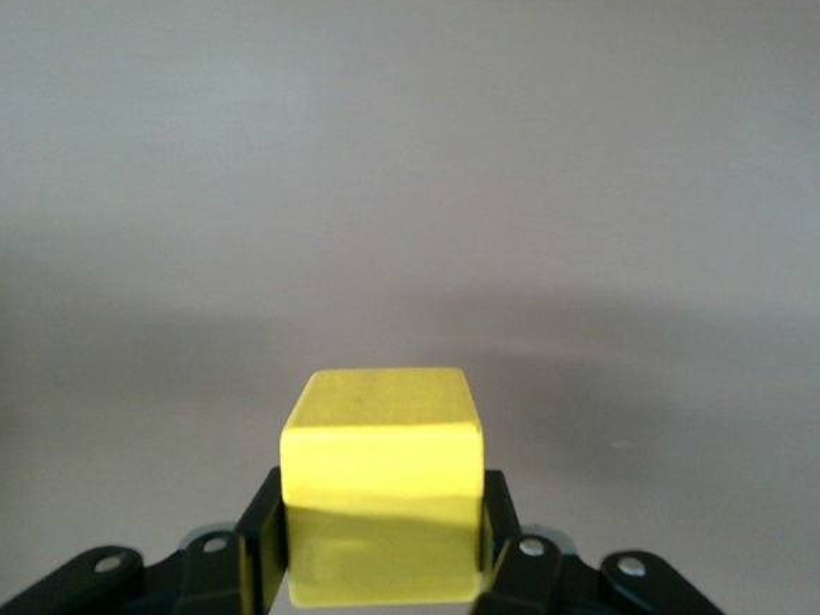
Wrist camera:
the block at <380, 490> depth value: 13 centimetres
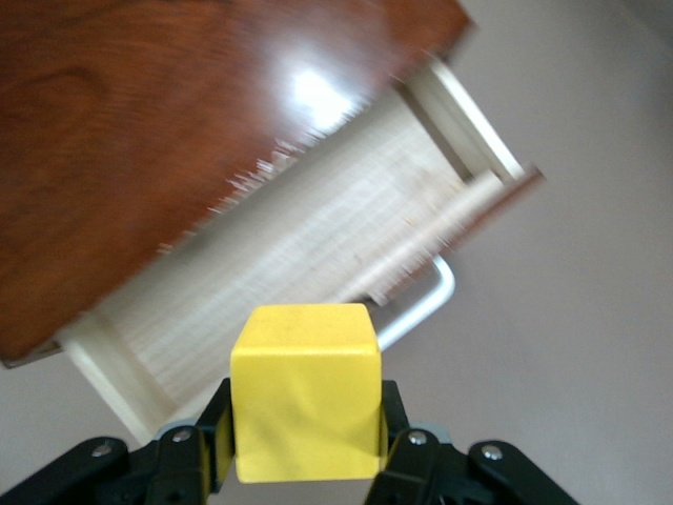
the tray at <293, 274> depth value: 32 centimetres
